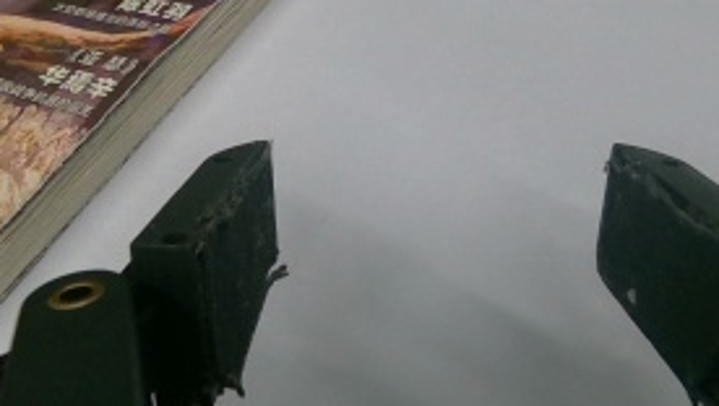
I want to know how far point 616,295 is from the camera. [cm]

Close to 9.2 centimetres.

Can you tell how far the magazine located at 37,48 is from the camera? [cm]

Estimated at 16.4 centimetres.

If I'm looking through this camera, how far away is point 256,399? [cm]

Maybe 11.3 centimetres.

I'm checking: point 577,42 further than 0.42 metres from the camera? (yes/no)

No.

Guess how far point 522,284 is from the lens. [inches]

About 4.9 inches from the camera.

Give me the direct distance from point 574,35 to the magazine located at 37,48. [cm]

Around 15.9 centimetres, point to point.

